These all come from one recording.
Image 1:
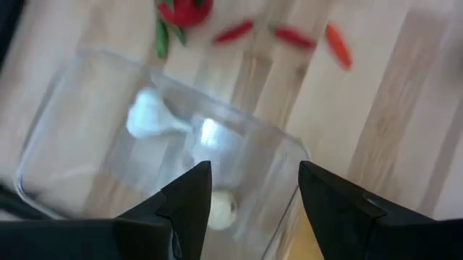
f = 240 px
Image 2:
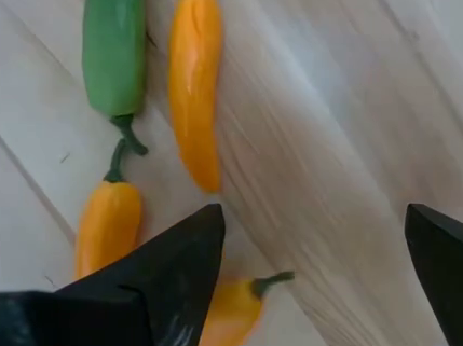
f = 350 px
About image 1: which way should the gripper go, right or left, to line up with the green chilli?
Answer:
left
